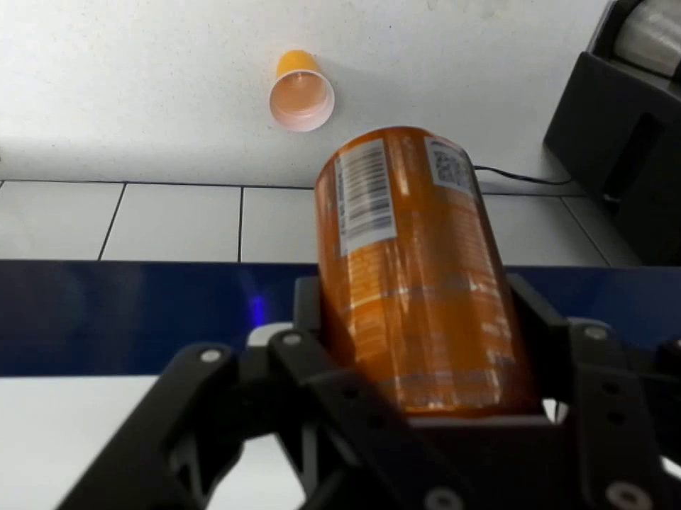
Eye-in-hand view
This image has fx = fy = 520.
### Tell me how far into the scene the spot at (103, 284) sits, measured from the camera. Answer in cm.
~25.3 centimetres

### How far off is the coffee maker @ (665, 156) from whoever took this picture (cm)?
~67.5 centimetres

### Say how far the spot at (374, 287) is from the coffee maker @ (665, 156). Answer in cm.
~68.5 centimetres

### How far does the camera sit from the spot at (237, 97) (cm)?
~81.0 centimetres

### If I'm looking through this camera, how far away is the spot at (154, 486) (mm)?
~78 millimetres

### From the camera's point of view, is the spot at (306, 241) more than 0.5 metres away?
yes

